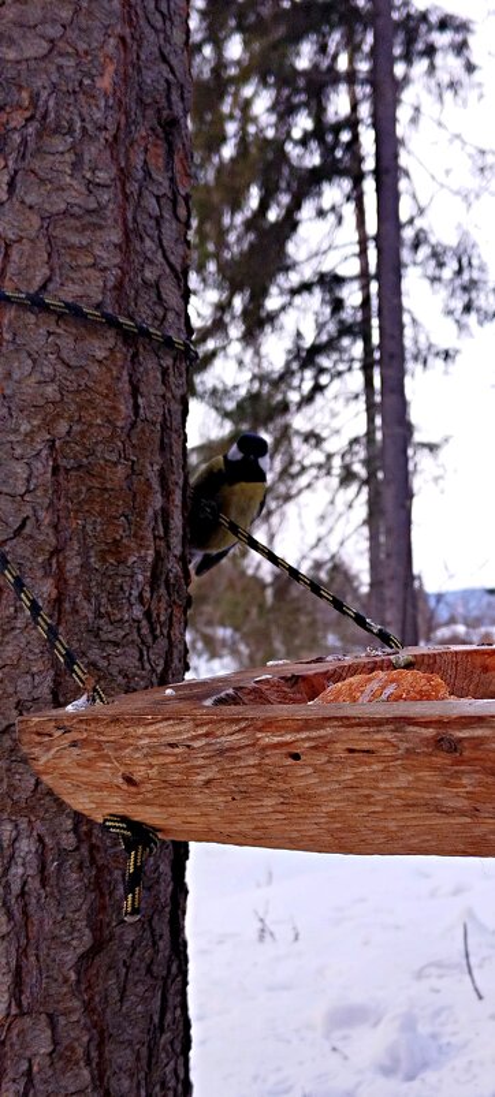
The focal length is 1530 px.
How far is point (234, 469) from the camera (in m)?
2.02
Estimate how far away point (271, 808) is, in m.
1.18
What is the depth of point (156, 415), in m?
1.49
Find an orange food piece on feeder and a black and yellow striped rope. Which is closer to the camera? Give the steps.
Orange food piece on feeder: pixel (386, 687), depth: about 122.4 cm
Black and yellow striped rope: pixel (309, 584), depth: about 145.7 cm
Depths: 122.4 < 145.7
Closer: orange food piece on feeder
